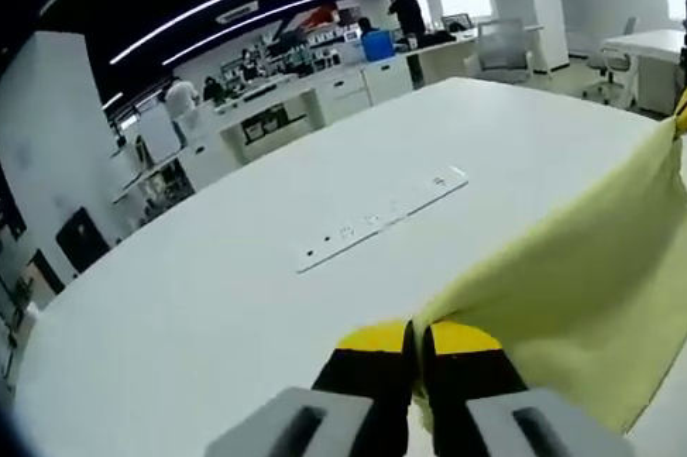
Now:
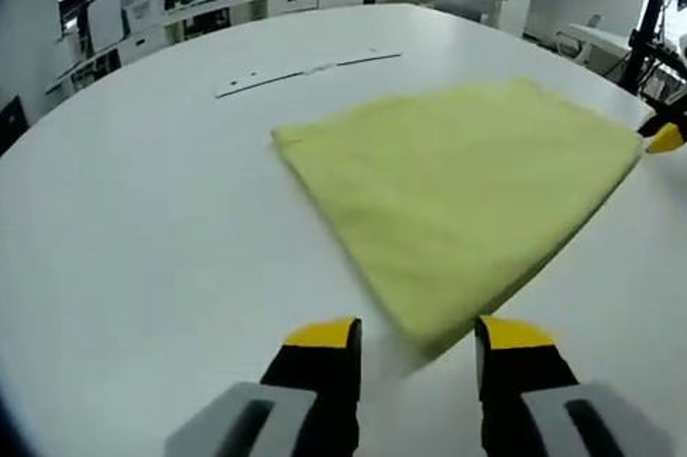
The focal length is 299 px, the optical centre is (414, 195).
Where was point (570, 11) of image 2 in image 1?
[605, 20]
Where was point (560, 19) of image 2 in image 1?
[598, 30]
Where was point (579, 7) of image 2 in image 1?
[612, 13]
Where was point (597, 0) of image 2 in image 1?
[626, 0]
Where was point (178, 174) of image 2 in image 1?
[285, 380]
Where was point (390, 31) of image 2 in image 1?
[449, 139]
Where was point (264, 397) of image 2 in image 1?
on the gripper
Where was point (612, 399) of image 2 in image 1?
on the gripper
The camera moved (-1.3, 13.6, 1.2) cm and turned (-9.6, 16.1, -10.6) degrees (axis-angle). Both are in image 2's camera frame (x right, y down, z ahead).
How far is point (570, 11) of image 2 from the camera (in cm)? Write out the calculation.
Same point in image 1: (605, 20)
Lens distortion: too large to triangulate
Depth ~ 351.5 cm
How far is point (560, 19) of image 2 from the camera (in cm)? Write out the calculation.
Same point in image 1: (598, 30)
Lens distortion: too large to triangulate
Depth ~ 370.3 cm
